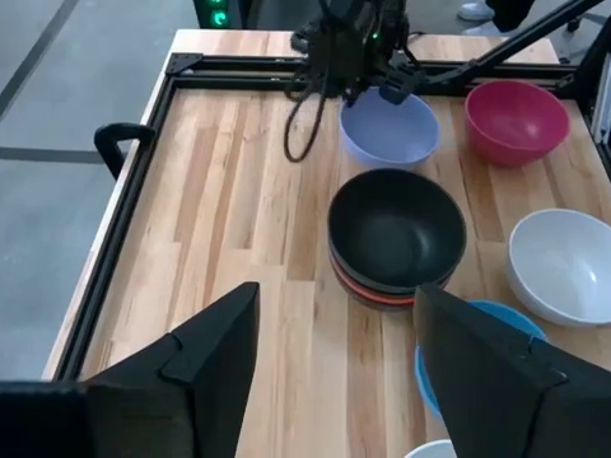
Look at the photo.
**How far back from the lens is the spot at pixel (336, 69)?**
It's roughly 50.9 centimetres from the lens.

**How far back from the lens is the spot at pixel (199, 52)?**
It's roughly 82.1 centimetres from the lens.

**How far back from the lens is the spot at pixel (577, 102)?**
It's roughly 74.0 centimetres from the lens.

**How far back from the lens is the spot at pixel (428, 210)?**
It's roughly 49.8 centimetres from the lens.

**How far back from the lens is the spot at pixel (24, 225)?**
It's roughly 166.5 centimetres from the lens.

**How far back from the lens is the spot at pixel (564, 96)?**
It's roughly 74.3 centimetres from the lens.

